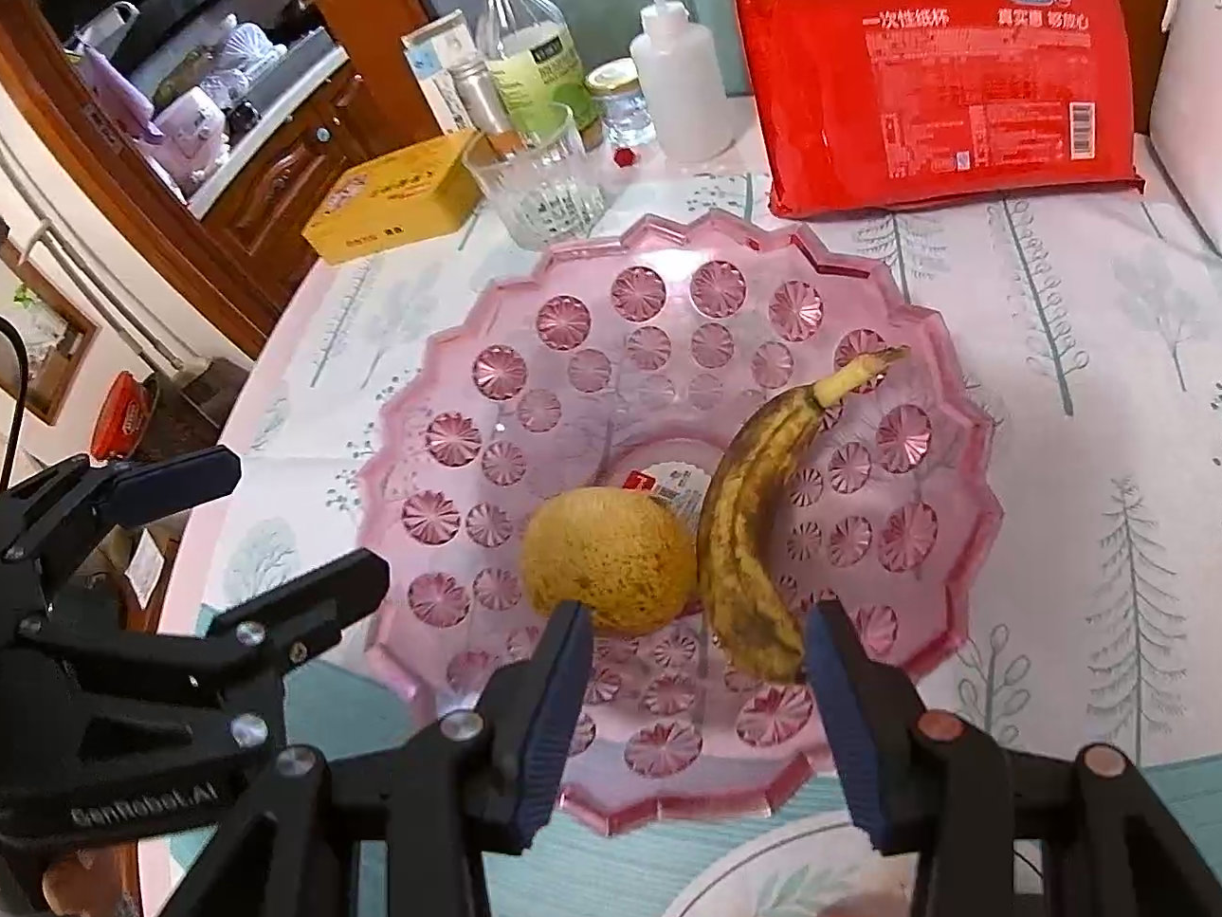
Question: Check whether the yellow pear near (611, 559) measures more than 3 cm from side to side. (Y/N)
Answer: Y

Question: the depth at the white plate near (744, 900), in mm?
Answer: about 197 mm

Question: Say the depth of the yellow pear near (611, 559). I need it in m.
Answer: about 0.211 m

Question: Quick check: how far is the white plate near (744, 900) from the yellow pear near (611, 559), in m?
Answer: about 0.161 m

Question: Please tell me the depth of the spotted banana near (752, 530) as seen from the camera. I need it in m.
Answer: about 0.235 m

